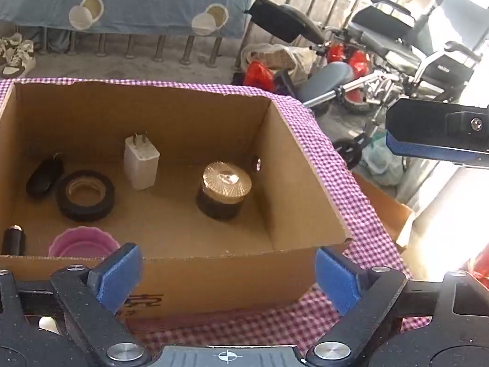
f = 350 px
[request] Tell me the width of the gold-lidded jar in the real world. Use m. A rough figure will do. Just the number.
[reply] 0.05
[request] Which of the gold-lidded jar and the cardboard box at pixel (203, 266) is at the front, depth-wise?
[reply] cardboard box
